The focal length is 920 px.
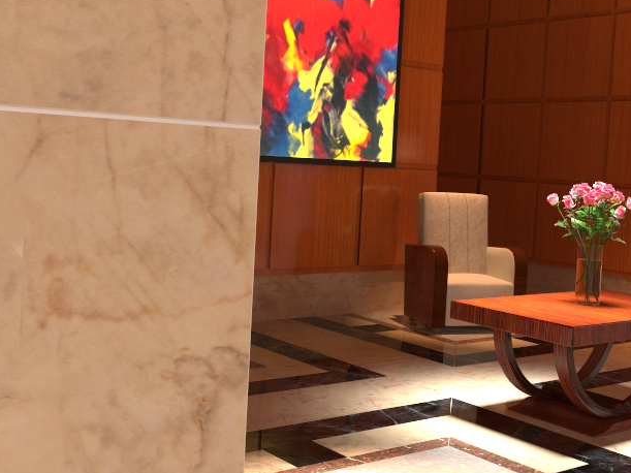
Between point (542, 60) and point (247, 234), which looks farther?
point (542, 60)

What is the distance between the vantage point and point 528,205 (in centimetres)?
909

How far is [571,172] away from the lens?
864cm

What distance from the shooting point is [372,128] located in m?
6.84

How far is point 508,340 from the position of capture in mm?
4234

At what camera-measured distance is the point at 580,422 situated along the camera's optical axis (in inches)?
165

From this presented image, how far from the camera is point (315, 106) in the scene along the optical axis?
21.4ft

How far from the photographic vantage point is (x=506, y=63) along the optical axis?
30.5 ft

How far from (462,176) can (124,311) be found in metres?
9.29

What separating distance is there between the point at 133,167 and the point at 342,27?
6014 mm

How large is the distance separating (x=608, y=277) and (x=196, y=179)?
809 centimetres

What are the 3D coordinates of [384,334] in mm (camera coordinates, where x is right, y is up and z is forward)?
(474, -663, 6252)

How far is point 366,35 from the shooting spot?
22.1 feet

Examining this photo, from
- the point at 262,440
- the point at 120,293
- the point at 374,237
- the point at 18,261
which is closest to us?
the point at 18,261

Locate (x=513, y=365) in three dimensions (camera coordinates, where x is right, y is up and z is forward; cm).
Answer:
(93, -60, 427)

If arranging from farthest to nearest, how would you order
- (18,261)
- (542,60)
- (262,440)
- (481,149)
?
(481,149)
(542,60)
(262,440)
(18,261)

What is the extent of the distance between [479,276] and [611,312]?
2408 mm

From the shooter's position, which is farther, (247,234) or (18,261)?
(247,234)

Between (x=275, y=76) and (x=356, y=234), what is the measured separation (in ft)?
4.61

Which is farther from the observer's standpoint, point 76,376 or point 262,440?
point 262,440

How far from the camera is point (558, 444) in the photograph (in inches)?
154

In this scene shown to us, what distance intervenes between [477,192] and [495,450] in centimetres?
615

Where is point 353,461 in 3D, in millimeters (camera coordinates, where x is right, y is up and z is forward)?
(151, -873, 3604)
